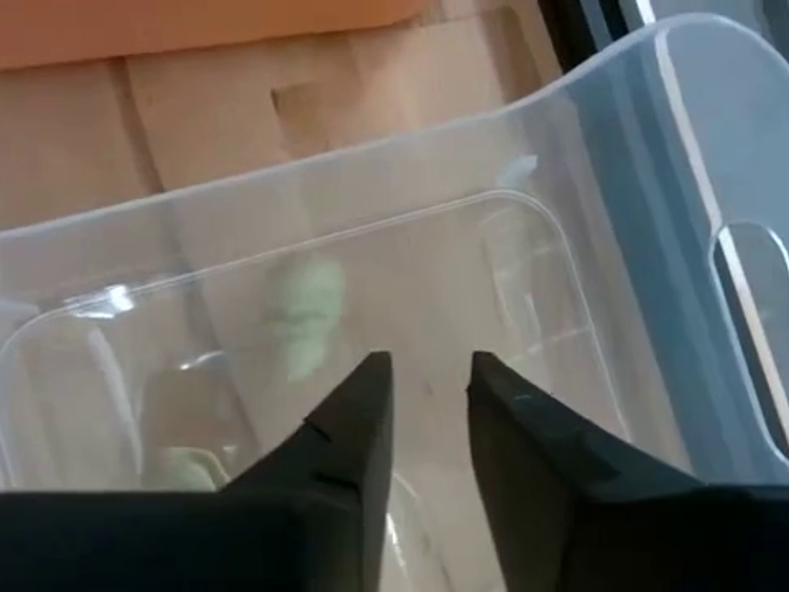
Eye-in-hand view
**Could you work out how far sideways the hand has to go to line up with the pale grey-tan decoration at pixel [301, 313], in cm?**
left by 3.7 cm

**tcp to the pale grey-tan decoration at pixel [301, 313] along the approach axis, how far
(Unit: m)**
0.052 m

